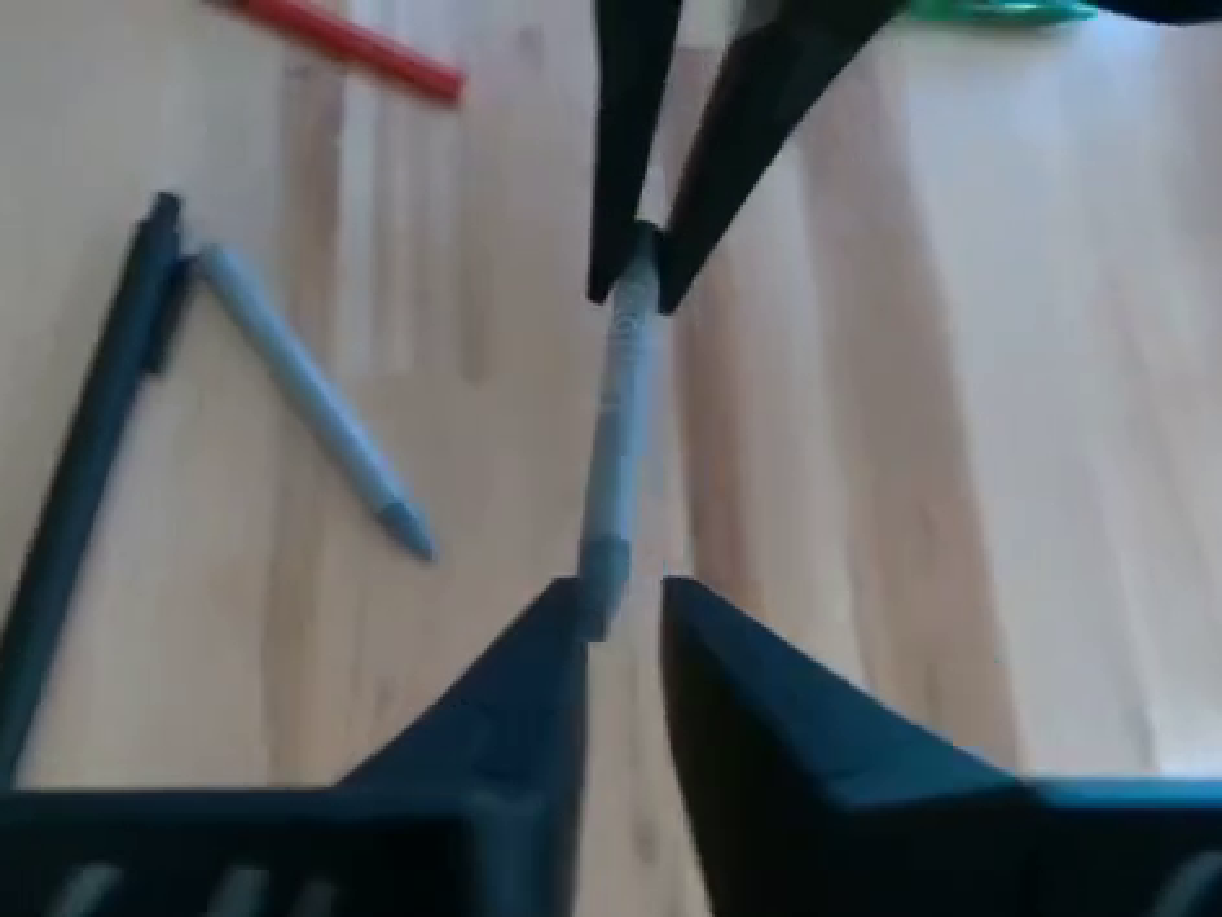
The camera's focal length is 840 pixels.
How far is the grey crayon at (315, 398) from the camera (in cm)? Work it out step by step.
Real size ~ 8.8 cm
Opposite edges: (207, 247), (431, 558)
Size in pixels = sqrt((431 - 207)**2 + (558 - 247)**2) = 383 px
Distance = focal length * real size / size in pixels = 840 * 8.8 / 383 = 19.3 cm
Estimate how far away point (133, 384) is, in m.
0.179
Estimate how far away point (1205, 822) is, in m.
0.035
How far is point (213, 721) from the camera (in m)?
0.169
